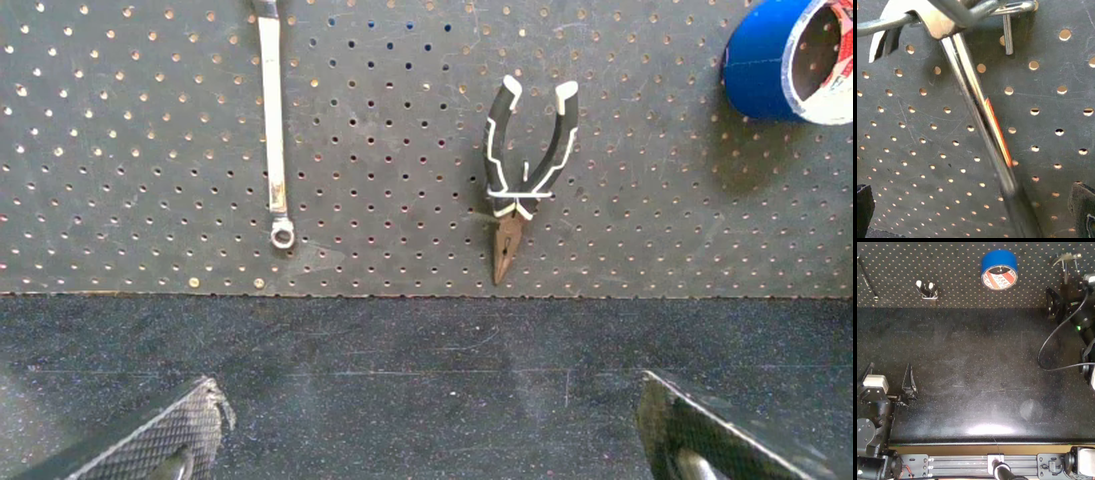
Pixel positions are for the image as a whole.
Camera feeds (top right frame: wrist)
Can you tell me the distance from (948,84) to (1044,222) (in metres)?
0.129

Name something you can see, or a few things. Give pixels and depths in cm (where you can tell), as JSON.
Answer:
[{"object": "wire hook", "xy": [1015, 8]}, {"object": "hammer", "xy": [972, 99], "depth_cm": 11.7}]

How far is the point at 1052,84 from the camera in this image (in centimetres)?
10.6

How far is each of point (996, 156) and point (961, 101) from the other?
1.63 inches

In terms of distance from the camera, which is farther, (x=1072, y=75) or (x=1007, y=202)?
(x=1007, y=202)

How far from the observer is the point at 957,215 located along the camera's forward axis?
0.200m

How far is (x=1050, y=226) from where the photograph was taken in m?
0.168

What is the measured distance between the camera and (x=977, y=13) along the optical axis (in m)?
0.084

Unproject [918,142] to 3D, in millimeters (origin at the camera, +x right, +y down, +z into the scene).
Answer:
(-43, 18, 160)

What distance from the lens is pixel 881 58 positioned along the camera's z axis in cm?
13.1

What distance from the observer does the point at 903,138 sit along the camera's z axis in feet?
0.534

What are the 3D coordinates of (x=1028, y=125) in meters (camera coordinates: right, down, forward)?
(0.030, 0.004, 0.123)

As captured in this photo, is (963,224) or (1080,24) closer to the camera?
(1080,24)

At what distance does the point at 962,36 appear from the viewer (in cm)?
10.5

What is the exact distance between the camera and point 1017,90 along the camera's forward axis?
0.373ft

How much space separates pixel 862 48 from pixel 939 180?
0.370 feet

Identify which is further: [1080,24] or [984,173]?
[984,173]

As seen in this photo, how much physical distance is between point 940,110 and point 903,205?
0.135 metres
